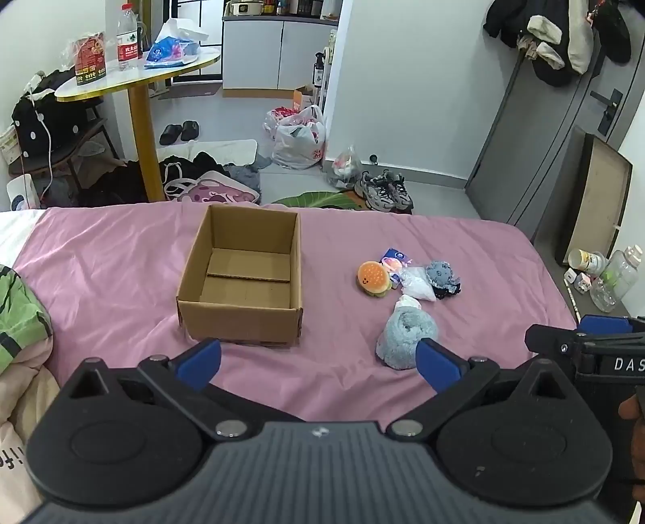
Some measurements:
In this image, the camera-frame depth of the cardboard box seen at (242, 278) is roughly 490 millimeters.
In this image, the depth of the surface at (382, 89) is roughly 1258 millimeters.
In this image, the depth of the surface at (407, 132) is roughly 1450 millimeters.
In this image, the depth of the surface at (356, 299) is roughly 501 millimeters.
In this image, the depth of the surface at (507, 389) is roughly 76 millimeters.
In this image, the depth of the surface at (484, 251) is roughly 618 millimeters.
